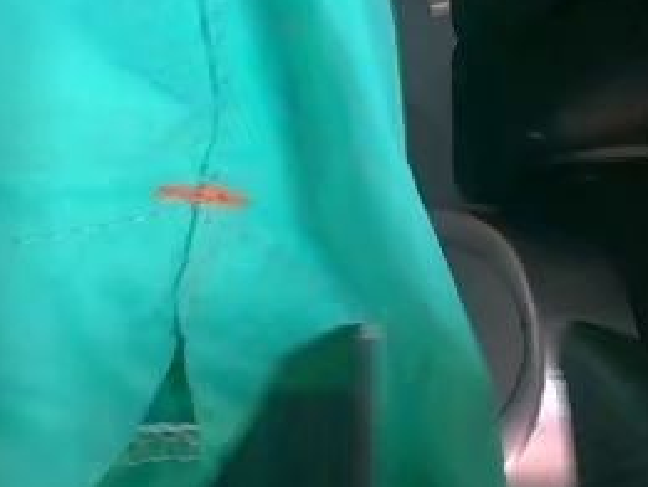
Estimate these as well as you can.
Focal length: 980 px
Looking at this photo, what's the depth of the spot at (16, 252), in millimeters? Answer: 106mm
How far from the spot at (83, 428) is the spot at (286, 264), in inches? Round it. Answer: 1in
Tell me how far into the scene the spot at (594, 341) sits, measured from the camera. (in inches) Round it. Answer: 4in
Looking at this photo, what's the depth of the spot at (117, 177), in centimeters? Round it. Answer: 11cm
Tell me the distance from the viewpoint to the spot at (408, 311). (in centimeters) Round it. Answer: 10cm
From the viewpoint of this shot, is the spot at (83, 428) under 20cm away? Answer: yep
